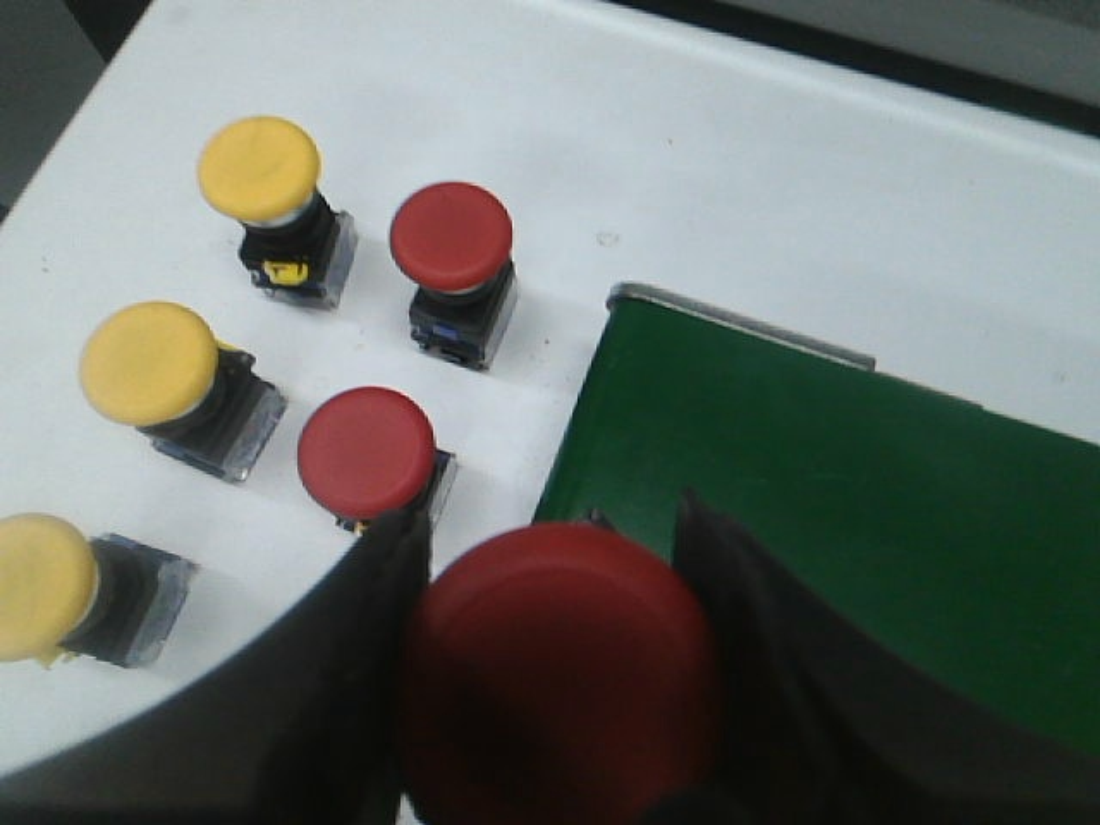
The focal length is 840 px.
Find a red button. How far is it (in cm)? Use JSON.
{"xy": [561, 662], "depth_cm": 9.5}
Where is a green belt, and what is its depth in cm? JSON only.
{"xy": [860, 497], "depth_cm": 23.7}
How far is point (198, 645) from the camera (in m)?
0.288
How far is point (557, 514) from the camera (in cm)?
23.6
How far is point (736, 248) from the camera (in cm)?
33.9
